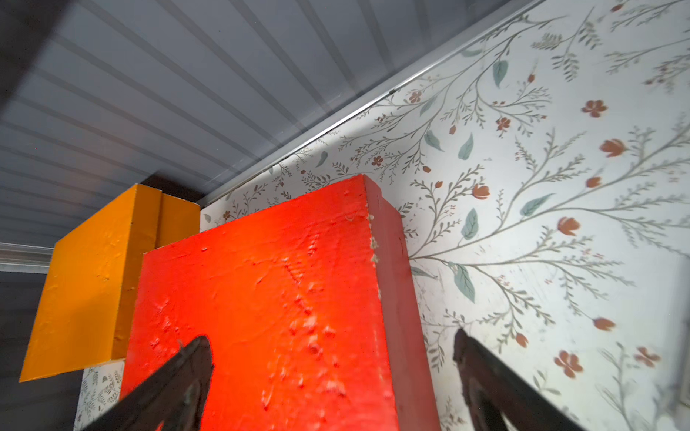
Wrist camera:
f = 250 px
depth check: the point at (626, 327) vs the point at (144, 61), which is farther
point at (144, 61)

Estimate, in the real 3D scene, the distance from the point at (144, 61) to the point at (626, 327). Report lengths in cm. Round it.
52

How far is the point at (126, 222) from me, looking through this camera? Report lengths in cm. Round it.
39

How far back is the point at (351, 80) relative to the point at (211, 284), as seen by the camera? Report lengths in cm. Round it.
12

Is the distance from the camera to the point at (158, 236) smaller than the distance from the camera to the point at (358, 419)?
no

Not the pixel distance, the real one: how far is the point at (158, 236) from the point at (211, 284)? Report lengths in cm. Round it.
24

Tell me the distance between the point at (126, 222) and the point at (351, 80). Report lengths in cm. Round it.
41

